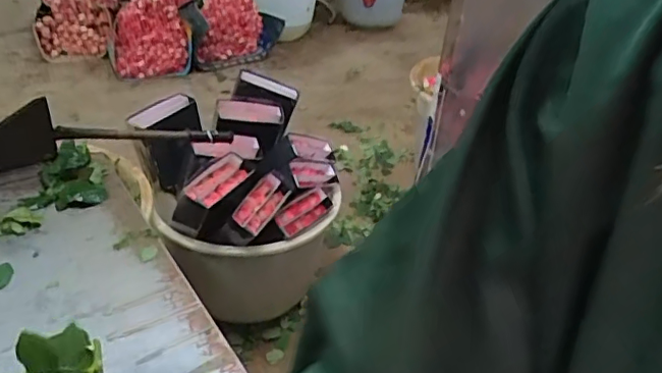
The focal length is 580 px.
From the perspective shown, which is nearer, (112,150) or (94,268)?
(94,268)

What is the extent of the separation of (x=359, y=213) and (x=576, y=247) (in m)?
2.022

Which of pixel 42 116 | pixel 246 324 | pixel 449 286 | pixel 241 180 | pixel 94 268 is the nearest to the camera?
pixel 449 286

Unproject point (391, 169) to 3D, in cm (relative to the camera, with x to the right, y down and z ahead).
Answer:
(26.6, -7.4, 252.0)

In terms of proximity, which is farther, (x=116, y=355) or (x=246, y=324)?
(x=246, y=324)

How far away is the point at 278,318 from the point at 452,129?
30.63 inches

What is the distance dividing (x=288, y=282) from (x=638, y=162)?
164.3cm

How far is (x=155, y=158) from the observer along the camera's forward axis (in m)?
1.625

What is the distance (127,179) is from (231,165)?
33.9 cm

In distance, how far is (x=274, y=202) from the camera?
1.569 m

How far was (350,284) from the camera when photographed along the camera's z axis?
1.148ft

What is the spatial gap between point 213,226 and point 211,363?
766mm

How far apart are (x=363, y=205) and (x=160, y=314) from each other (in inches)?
62.88

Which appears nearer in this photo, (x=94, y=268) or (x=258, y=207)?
(x=94, y=268)

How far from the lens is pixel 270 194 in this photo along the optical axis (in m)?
1.565

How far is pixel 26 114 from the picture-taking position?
38.08 inches

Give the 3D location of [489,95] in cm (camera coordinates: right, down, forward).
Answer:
(7.8, -4.5, 28.4)

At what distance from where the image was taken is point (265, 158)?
1.603 m

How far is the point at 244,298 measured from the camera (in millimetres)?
1701

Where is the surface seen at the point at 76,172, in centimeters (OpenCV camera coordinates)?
(-44.2, -2.4, 100.0)

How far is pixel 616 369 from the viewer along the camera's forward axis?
24.2 centimetres

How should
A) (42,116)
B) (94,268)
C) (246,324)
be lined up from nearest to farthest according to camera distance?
(94,268), (42,116), (246,324)

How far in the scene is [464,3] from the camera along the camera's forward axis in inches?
57.60
